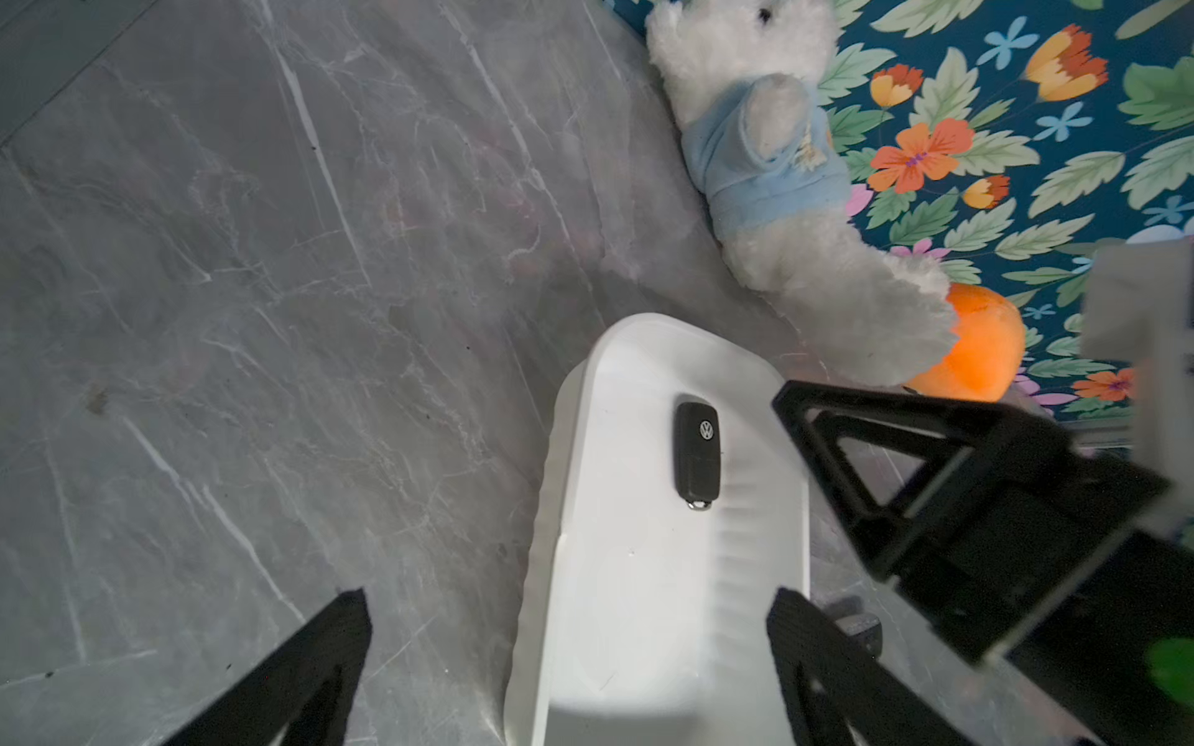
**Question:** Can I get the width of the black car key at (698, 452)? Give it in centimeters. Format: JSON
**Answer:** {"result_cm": 3.4}

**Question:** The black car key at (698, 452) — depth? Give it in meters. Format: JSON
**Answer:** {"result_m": 0.285}

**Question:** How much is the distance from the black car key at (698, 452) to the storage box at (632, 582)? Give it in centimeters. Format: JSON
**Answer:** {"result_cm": 9.0}

